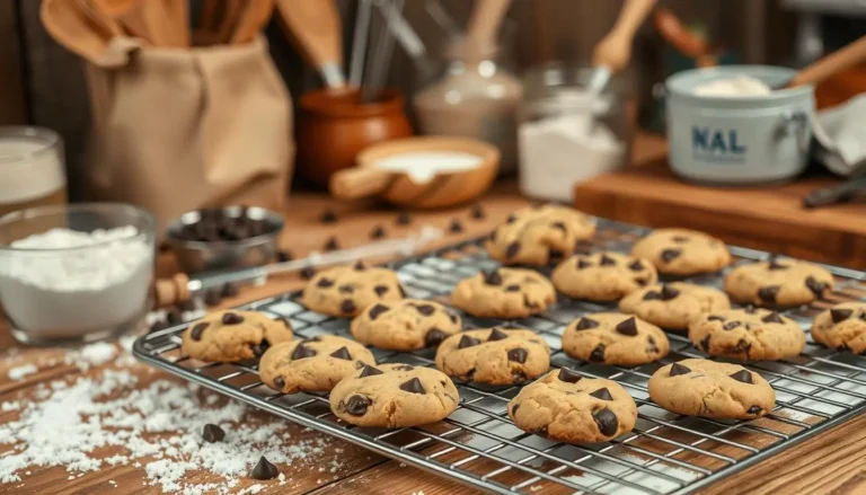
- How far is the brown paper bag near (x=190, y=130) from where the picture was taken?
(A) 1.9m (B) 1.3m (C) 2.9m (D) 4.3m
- B
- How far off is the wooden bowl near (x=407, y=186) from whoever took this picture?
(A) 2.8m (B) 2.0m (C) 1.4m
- C
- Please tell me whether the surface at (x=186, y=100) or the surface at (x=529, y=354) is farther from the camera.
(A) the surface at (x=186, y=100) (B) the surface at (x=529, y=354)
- A
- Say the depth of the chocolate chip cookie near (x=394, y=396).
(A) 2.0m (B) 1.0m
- B
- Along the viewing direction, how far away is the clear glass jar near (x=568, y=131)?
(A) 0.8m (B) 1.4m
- B
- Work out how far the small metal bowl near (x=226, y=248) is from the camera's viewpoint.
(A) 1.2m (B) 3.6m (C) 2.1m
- A
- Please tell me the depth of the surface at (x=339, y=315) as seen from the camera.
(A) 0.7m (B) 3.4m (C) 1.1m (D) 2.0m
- C
